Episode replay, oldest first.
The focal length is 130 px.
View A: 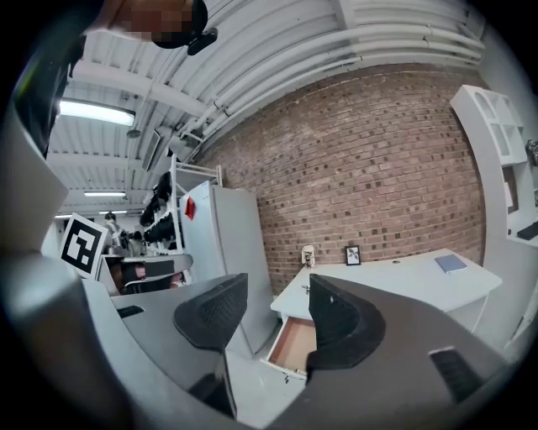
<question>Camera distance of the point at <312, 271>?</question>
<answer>36.2 inches.</answer>
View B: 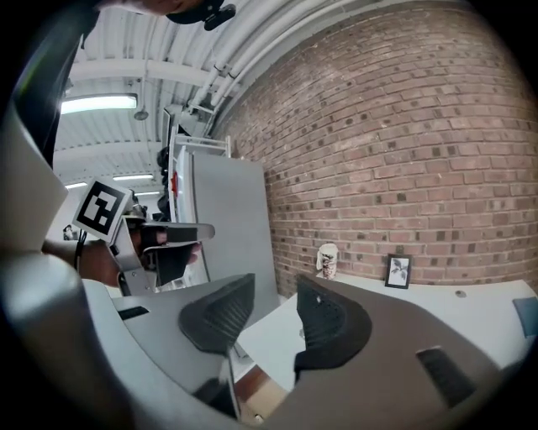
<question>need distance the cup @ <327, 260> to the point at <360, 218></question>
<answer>10.3 inches.</answer>
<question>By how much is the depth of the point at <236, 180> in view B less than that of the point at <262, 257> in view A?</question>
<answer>16.7 inches.</answer>
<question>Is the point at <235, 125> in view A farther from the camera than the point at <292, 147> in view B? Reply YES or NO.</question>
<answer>YES.</answer>
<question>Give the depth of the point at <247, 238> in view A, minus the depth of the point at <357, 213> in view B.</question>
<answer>19.2 inches.</answer>
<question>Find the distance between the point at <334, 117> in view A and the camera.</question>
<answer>34.7 inches.</answer>
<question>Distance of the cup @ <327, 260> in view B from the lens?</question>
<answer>22.4 inches.</answer>
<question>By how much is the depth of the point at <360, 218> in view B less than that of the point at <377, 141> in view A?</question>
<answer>7.6 inches.</answer>
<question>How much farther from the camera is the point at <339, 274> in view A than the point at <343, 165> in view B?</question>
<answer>7.8 inches.</answer>
